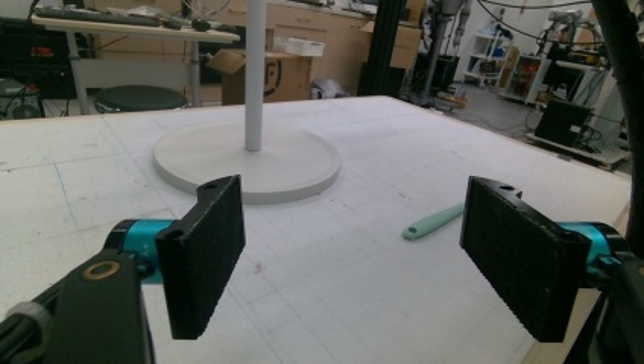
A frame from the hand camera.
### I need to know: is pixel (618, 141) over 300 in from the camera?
No.

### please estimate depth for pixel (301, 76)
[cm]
214.2 cm.

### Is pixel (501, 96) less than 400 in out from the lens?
Yes.

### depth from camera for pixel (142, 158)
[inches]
13.9 in.

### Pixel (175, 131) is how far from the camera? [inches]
16.0 in.

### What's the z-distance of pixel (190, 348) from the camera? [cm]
17.2 cm.

